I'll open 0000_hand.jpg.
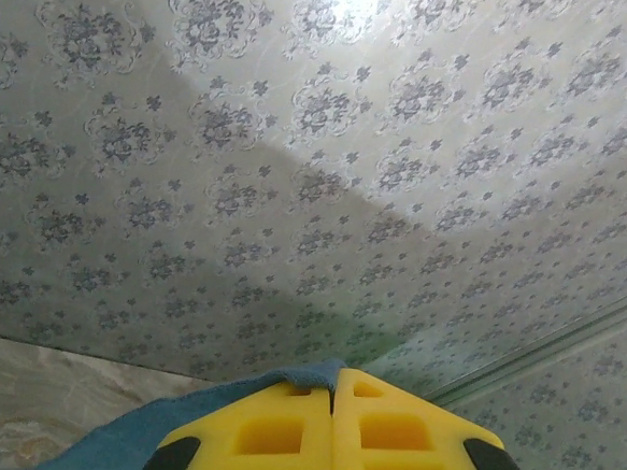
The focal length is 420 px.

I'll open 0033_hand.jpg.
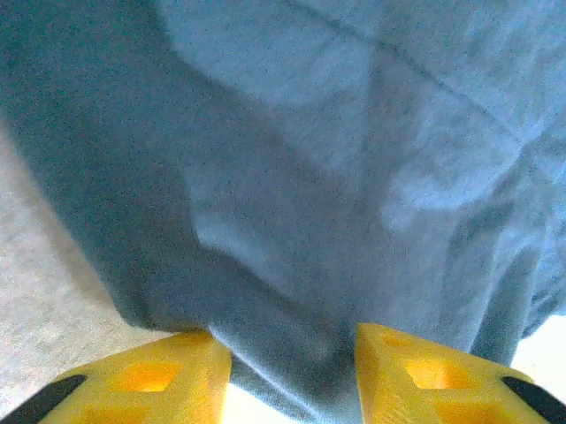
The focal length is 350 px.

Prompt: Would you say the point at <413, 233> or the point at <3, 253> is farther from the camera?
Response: point at <413, 233>

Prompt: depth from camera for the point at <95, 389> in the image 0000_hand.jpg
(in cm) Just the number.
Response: 58.0

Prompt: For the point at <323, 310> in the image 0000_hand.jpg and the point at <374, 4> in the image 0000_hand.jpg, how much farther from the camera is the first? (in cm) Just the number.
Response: 30.2

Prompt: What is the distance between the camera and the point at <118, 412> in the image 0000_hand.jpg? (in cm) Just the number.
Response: 58.5

